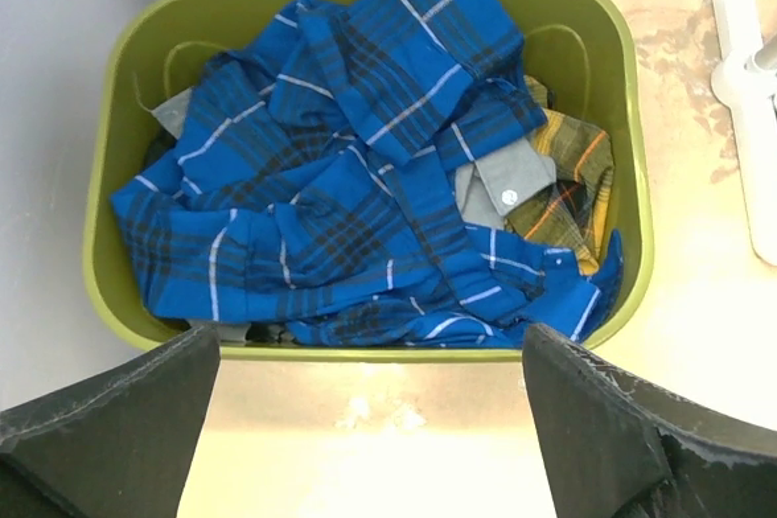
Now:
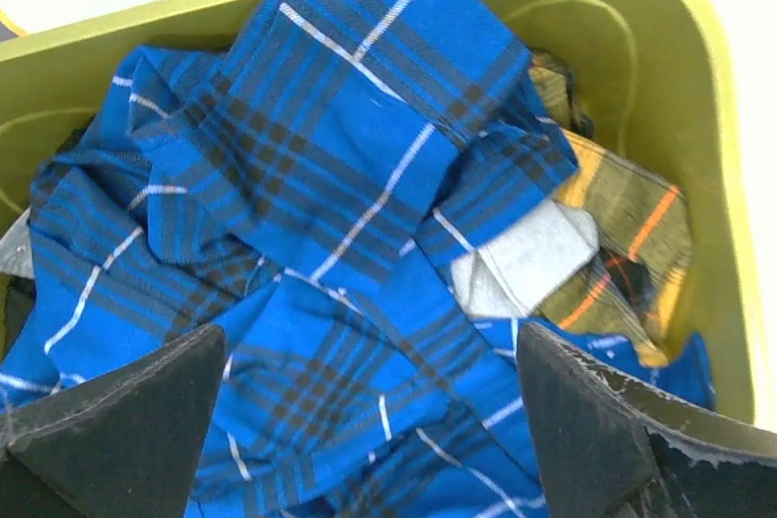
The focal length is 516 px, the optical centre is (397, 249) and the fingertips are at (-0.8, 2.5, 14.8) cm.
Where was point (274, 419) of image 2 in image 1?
[316, 244]
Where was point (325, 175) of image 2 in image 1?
[393, 74]
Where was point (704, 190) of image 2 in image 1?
[621, 135]
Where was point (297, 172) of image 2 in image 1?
[377, 68]
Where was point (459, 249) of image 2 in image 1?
[464, 157]
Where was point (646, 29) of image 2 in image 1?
[595, 50]
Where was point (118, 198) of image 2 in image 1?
[255, 85]
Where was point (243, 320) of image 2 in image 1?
[312, 172]
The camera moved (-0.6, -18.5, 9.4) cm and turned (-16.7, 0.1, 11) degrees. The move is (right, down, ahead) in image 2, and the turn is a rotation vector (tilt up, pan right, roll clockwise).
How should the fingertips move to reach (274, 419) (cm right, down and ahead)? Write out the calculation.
Match in image 1: (316, 244)
Lens distortion: small
Without the rotation = (316, 244) rotated by (16.7, -0.1, -11) degrees = (297, 106)
Disparity in y = 106 - 419 = -313 px
Pixels from centre = 106 - 249 = -143 px
Depth = (focal length * move down - pixels from centre * move ahead) / disparity = (516 * (-18.5) - (-143) * 9.4) / (-313) = (-9546 - (-1344.2)) / (-313) = -8201.8 / (-313) = 26.2 cm
Right of the camera = (x - centre x) * depth / focal length = (274 - 397) * 26.2 / 516 = -6.2 cm
Down from the camera = (y - centre y) * depth / focal length = (419 - 249) * 26.2 / 516 = 8.6 cm
From the fingertips = (right, down, depth) - fingertips = (-6.2, 8.6, 26.2) - (-0.8, 2.5, 14.8) = (-5.4, 6.1, 11.4) cm
Between the fingers? no
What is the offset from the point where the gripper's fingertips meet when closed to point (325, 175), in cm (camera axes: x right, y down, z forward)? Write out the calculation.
Match in image 1: (393, 74)
Lens distortion: small
Without the rotation = (393, 74) rotated by (16.7, -0.1, -11) degrees = (337, -112)
Disparity in y = -112 - 175 = -287 px
Pixels from centre = -112 - 249 = -361 px
Depth = (focal length * move down - pixels from centre * move ahead) / disparity = (516 * (-18.5) - (-361) * 9.4) / (-287) = (-9546 - (-3393.4)) / (-287) = -6152.6 / (-287) = 21.4 cm
Right of the camera = (x - centre x) * depth / focal length = (325 - 397) * 21.4 / 516 = -3.0 cm
Down from the camera = (y - centre y) * depth / focal length = (175 - 249) * 21.4 / 516 = -3.1 cm
From the fingertips = (right, down, depth) - fingertips = (-3.0, -3.1, 21.4) - (-0.8, 2.5, 14.8) = (-2.2, -5.6, 6.6) cm
Between the fingers? no
